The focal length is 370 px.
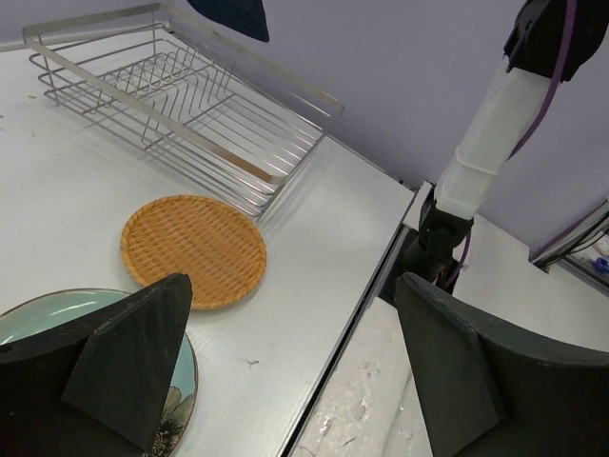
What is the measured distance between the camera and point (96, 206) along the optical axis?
47.1cm

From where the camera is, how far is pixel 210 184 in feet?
1.892

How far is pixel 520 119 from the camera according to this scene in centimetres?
41.2

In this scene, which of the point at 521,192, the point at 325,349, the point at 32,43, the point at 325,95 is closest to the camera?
the point at 325,349

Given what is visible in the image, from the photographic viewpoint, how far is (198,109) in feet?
2.304

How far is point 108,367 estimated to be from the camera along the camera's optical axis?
0.087 metres

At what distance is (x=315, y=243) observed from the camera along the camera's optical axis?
0.581m

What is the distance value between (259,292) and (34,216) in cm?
27.8

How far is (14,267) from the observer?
0.383m

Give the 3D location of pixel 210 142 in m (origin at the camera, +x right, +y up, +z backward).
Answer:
(-0.129, 0.123, -0.498)

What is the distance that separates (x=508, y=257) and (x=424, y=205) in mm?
332

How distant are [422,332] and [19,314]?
37.9 cm

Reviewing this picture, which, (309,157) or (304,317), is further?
(309,157)

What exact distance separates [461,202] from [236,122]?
1.459 ft

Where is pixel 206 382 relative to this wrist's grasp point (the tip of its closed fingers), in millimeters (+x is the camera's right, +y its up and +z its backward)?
(-98, -136, -232)

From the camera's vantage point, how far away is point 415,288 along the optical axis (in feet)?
0.400

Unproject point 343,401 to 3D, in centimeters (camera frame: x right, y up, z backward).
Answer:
(4.1, -19.2, -42.4)

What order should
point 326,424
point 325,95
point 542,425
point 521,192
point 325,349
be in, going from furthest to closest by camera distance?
point 521,192
point 325,95
point 325,349
point 326,424
point 542,425

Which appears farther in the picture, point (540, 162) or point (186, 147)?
point (540, 162)

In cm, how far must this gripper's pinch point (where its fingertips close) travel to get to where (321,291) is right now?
37.7

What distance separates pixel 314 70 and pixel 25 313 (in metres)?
0.711

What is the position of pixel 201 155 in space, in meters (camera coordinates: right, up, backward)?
(-0.175, 0.129, -0.612)

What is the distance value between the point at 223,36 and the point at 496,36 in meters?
0.582

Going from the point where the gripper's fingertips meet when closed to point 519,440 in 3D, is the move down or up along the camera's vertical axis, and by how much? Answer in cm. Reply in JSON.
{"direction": "down", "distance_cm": 2.1}

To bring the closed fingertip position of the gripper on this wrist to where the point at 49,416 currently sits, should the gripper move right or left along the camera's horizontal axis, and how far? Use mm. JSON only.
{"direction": "left", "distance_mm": 42}

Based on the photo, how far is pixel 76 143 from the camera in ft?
1.730

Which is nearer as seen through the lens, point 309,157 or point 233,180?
point 233,180
